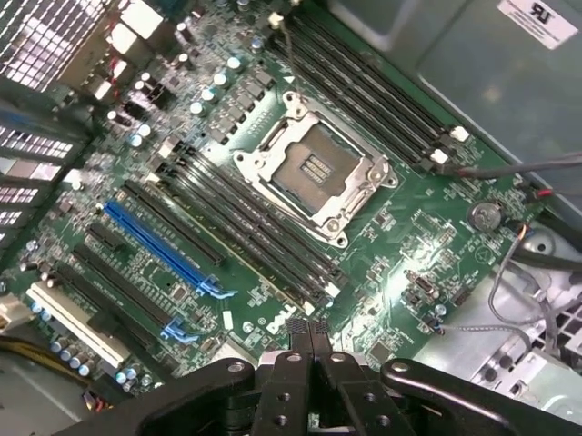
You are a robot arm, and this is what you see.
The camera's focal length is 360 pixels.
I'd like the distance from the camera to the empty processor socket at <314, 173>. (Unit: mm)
approximately 259 millimetres
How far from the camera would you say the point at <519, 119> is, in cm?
approximately 21.2 centimetres
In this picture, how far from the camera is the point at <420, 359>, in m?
approximately 0.278 metres
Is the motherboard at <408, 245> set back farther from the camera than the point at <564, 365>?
yes
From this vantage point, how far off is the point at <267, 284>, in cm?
approximately 26.6 centimetres
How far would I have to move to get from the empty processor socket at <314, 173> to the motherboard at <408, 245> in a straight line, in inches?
approximately 3.4 inches
